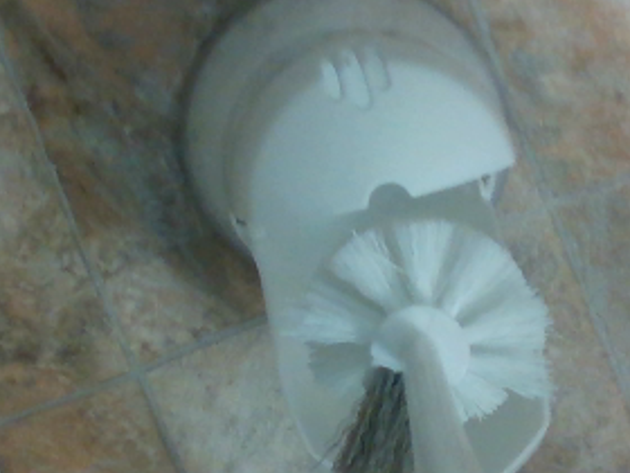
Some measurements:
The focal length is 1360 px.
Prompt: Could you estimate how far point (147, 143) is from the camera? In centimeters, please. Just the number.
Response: 58.4

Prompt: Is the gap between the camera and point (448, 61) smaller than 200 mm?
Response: nope

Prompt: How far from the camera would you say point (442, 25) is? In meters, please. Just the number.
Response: 0.561

